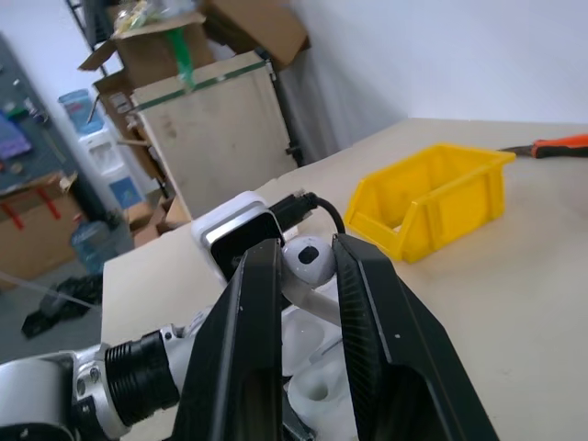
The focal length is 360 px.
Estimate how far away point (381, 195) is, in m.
0.483
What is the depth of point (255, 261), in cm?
8.0
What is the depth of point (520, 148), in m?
0.524
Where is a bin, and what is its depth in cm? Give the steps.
Position in the image: (415, 206)
Edge pixels: (361, 234), (511, 153)
Size in pixels = sqrt((511 - 361)**2 + (234 - 153)**2) = 170 px
True size ~ 18.5 cm
Distance = focal length * true size / size in pixels = 360 * 18.5 / 170 = 39.2 cm
